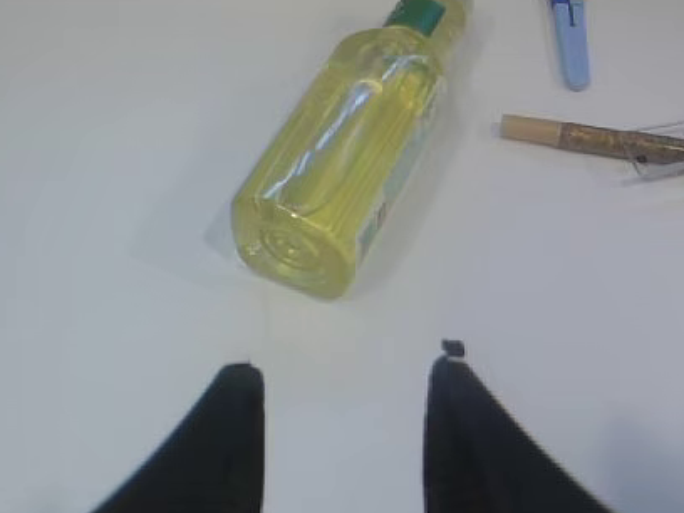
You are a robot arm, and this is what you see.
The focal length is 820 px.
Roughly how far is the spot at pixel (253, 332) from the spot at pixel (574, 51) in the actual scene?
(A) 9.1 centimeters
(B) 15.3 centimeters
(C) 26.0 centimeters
C
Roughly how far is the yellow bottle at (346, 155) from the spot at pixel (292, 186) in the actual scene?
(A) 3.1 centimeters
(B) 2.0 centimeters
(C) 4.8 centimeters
A
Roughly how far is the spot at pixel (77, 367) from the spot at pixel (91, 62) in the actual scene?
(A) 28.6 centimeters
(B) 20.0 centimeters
B
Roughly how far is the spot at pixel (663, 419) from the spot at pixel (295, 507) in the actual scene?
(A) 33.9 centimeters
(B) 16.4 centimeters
B
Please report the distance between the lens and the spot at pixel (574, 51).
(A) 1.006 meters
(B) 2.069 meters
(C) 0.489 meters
C
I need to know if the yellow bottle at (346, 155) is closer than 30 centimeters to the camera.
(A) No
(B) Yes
A
